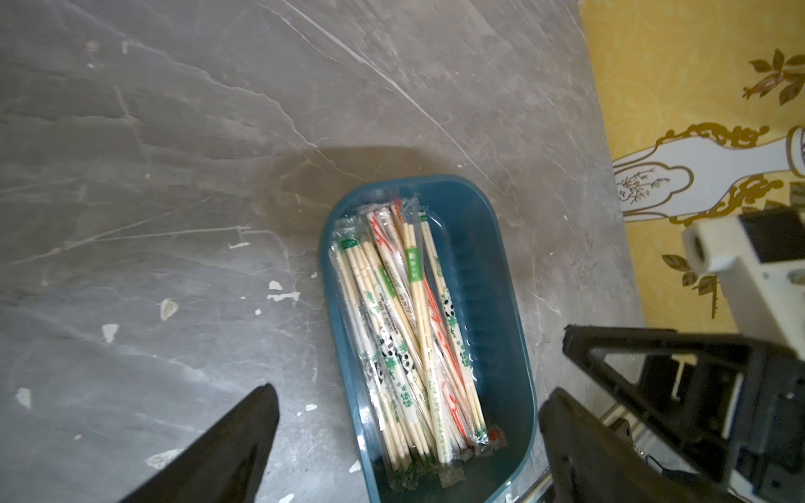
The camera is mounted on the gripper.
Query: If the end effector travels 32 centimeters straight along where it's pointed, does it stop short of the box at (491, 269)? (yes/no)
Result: no
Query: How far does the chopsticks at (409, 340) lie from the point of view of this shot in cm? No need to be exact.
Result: 24
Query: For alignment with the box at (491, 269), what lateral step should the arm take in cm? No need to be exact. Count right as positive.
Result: +8
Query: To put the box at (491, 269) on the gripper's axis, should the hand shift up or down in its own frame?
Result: down
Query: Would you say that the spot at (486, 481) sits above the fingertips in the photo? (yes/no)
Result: no
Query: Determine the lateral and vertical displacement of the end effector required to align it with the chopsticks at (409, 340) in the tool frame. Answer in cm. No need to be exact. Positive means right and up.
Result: +1, -9
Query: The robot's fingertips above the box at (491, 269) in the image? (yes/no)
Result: no
